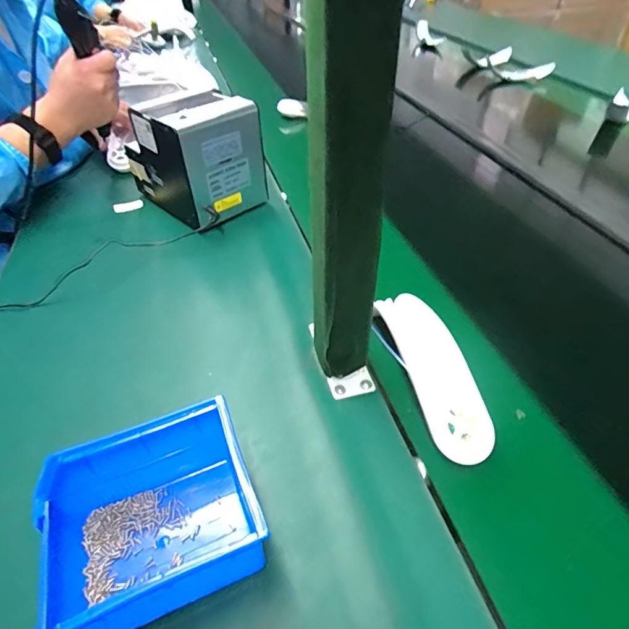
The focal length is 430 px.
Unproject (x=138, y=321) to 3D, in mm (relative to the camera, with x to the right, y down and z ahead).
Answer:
(-209, 8, 506)

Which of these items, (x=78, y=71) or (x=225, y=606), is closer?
(x=225, y=606)

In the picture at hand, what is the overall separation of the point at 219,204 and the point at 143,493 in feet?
1.27

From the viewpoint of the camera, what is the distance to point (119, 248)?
0.52 m

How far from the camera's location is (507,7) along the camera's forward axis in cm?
203.4

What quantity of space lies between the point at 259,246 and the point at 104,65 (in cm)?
35.0

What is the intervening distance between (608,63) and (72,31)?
7.203ft

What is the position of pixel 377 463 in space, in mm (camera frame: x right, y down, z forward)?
(51, 119, 342)

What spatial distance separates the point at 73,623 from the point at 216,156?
0.49 meters

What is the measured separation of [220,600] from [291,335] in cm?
24.8

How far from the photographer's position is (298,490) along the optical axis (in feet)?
1.08

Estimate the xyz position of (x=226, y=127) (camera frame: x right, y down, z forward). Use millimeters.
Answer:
(-112, -237, 540)

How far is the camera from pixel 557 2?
2037mm

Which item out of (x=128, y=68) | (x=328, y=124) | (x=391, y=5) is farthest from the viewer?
(x=128, y=68)

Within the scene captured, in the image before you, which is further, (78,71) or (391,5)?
(78,71)

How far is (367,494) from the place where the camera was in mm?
324

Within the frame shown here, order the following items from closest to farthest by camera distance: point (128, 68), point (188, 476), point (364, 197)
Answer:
point (364, 197), point (188, 476), point (128, 68)

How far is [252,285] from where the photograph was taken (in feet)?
1.71

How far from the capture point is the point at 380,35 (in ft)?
0.74

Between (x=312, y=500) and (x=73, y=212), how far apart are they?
575mm

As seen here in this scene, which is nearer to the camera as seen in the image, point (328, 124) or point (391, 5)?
point (391, 5)

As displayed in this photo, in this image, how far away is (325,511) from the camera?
316 millimetres

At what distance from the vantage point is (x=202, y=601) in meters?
0.28
